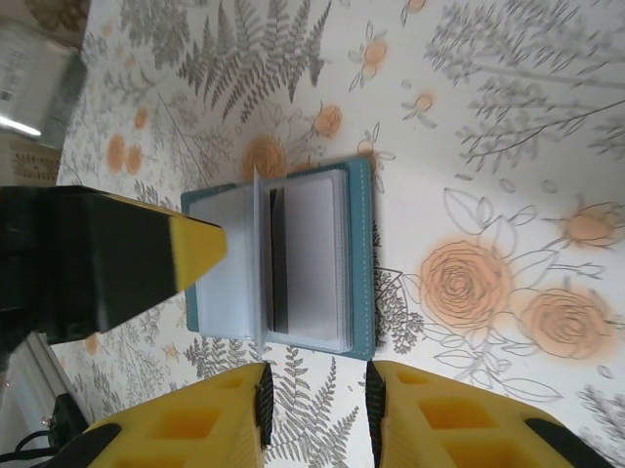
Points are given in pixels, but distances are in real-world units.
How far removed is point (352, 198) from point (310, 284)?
5.2 cm

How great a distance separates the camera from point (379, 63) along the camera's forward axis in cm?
20.1

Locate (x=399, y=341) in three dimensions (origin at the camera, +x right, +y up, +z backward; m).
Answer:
(0.042, -0.054, -0.189)

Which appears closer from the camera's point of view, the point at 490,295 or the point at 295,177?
the point at 490,295

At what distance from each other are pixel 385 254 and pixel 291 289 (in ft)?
0.187

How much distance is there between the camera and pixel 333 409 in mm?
212

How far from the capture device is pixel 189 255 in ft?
0.578

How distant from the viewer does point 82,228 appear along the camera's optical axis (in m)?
0.155

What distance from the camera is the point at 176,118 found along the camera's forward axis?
31.8 centimetres

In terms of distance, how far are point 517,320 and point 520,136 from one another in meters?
0.077

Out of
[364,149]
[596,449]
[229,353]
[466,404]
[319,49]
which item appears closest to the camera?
[466,404]

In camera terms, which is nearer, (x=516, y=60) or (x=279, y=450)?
(x=516, y=60)

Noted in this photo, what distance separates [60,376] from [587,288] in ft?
1.773

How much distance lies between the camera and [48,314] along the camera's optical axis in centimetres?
15.5

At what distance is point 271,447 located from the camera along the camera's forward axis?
0.240m

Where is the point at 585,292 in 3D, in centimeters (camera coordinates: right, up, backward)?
(10.3, -2.2, -14.3)

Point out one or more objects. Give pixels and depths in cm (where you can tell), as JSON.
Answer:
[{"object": "small teal-blue folding card holder", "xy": [359, 244], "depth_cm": 19.5}, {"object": "pale greyish-white plastic credit card", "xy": [312, 258], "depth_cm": 20.8}, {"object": "flower-patterned table", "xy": [488, 146], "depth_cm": 16.6}, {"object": "clear plastic leaf", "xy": [256, 244]}]

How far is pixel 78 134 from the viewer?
0.447 metres
